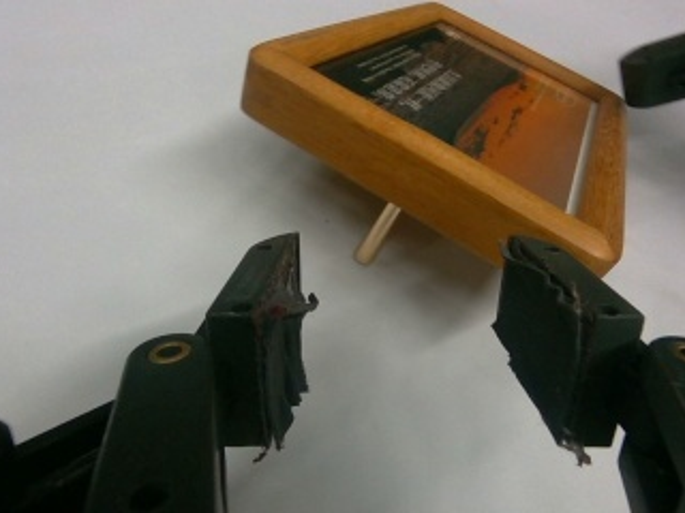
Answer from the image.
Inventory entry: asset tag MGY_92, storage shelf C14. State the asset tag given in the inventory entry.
MGY_92
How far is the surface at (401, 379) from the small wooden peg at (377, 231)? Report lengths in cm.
~5.3 cm
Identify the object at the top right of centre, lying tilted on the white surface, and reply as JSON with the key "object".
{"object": "picture frame"}
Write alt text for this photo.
A worn dark gripper opens toward a framed orange and dark print propped up by a thin wooden peg on a pale surface.
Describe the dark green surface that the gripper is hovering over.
The surface beneath the gripper is white or pale grey, not dark green.
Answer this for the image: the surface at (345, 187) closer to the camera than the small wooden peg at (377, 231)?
no
